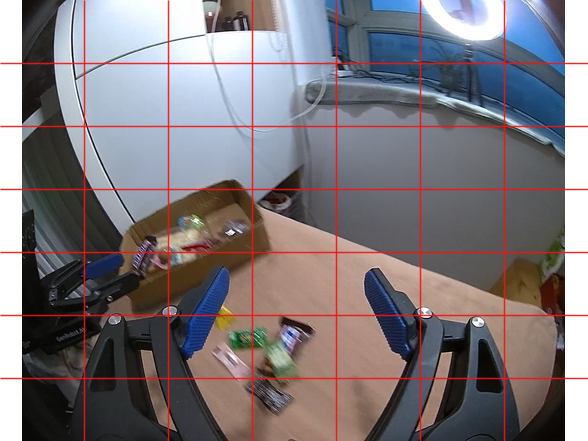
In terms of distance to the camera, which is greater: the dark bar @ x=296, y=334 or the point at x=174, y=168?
the point at x=174, y=168
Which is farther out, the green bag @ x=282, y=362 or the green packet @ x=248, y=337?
the green packet
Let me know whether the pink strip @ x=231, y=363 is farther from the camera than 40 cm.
no
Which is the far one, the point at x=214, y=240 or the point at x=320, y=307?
the point at x=214, y=240
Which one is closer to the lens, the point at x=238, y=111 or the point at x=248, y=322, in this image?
the point at x=248, y=322
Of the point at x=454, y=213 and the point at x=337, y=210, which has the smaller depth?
the point at x=454, y=213
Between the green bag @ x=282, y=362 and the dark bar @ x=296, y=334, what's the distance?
3.8 cm
